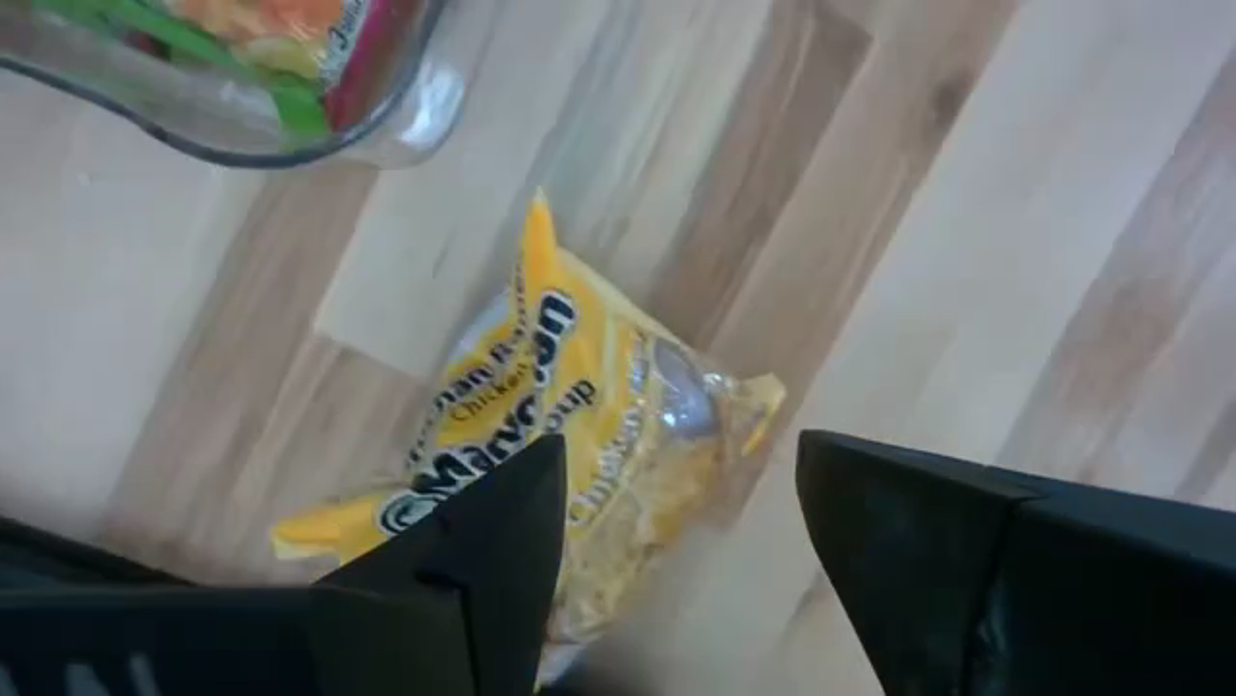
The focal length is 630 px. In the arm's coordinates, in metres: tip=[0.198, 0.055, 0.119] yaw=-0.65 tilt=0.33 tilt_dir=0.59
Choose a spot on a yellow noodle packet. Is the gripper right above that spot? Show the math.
Yellow noodle packet: at (603, 430)
Where the gripper would land: (632, 412)
Gap right in the picture: about -0.009 m
Gap up in the picture: about -0.005 m
Picture right, in the arm's axes = (cos(yaw), sin(yaw)) = (cos(-0.65), sin(-0.65)) = (0.796, -0.605)
Picture up, in the arm's axes = (-sin(yaw), cos(yaw)) = (0.605, 0.796)
Move = gap right * picture right + gap up * picture up = -0.009 * (0.796, -0.605) + (-0.005) * (0.605, 0.796) = (-0.010, 0.001) m
New position = tip + move = (0.198, 0.055) + (-0.010, 0.001) = (0.188, 0.056) m
Length of the move = sqrt((-0.010)^2 + 0.001^2) = 0.010 m
Lined up (within 0.02 m)? 0.010 < 0.02, so yes
